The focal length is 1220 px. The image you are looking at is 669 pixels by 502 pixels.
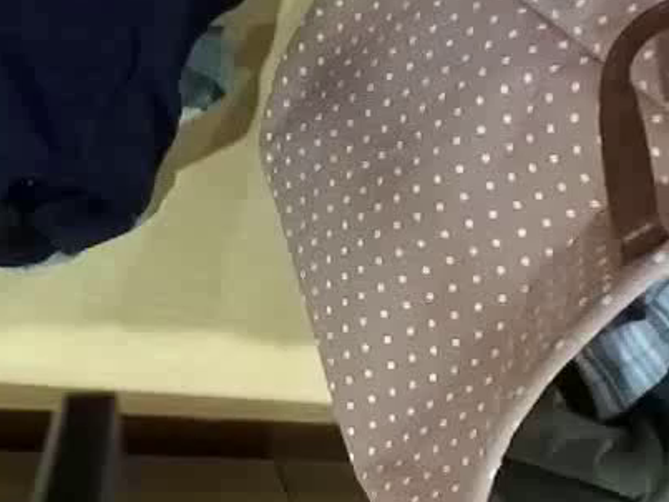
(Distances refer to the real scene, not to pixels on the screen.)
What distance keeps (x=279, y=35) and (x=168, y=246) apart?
175mm

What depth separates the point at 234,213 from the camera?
0.90 m

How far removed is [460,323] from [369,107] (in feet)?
0.63

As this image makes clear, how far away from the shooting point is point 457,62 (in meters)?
0.70

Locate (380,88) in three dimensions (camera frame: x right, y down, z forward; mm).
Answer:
(27, -97, 745)

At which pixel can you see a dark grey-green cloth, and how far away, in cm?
(586, 462), 73.6 cm

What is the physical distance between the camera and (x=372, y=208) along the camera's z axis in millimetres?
704

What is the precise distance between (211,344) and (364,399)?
0.998 feet

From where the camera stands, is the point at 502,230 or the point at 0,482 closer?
the point at 502,230

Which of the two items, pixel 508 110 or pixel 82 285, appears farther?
pixel 82 285

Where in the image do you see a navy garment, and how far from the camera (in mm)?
(65, 37), 673 mm

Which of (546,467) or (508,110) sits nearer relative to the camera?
(508,110)

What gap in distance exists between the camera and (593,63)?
2.047 ft

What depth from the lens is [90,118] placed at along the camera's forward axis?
2.260 feet

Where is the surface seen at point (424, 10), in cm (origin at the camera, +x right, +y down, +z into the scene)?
(5.2, -14.3, 74.4)

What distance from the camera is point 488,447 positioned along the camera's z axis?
53.2 cm

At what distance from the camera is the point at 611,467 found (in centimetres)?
73.5

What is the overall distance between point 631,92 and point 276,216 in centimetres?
40.8

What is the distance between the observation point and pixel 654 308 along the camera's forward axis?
77.4cm

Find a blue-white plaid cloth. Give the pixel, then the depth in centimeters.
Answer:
(654, 338), 78.0 centimeters
